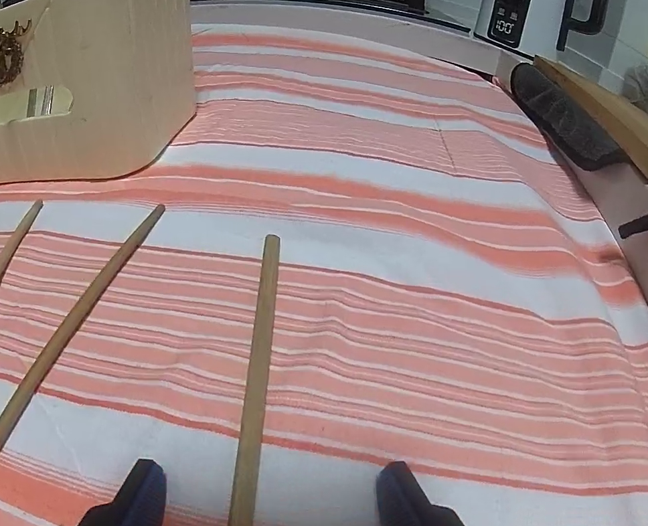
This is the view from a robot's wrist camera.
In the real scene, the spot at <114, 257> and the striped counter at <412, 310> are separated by 0.13 m, point to point.
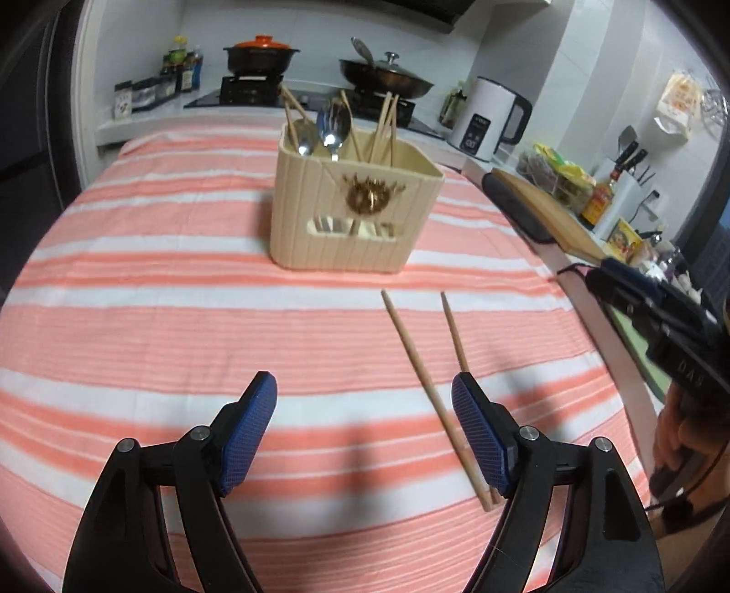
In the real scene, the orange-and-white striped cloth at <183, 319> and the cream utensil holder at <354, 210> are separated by 0.18 m, point to point.
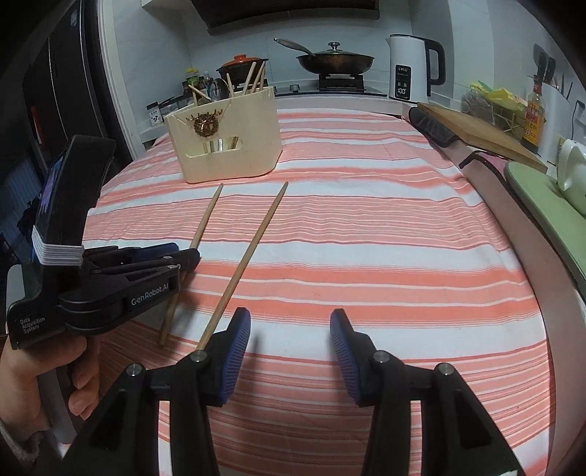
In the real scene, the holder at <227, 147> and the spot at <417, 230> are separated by 0.27 m, point to point.
